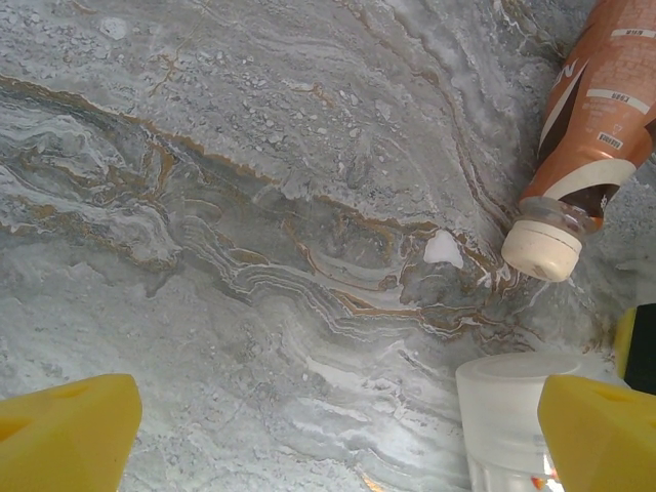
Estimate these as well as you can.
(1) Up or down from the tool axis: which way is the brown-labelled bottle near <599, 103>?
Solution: up
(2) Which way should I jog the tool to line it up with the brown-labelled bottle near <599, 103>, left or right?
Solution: right
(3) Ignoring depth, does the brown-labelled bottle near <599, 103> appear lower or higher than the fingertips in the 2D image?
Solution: higher
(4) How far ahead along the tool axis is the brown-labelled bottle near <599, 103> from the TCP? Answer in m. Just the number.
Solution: 0.123
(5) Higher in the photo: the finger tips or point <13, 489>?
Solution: the finger tips
